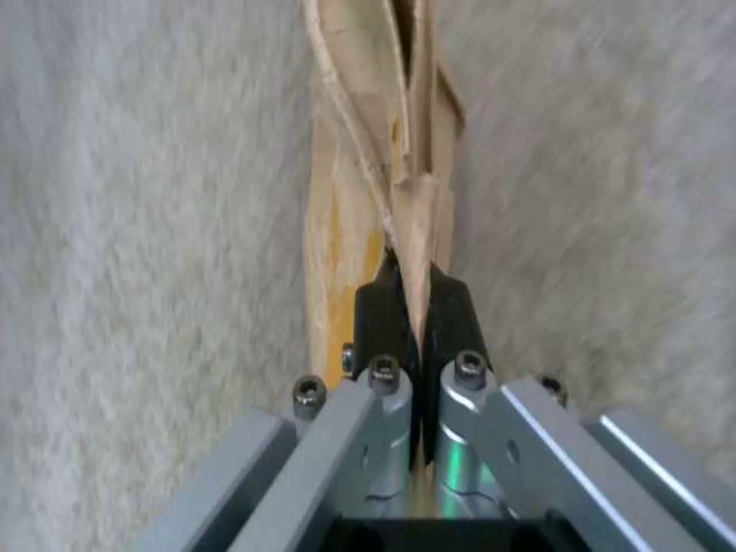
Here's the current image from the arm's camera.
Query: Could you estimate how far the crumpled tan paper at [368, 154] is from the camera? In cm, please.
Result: 12.6 cm
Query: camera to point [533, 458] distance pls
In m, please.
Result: 0.072 m
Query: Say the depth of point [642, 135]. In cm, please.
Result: 14.9 cm
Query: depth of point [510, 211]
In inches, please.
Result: 6.2 in
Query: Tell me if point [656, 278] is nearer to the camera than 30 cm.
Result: yes
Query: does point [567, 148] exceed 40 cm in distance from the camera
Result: no
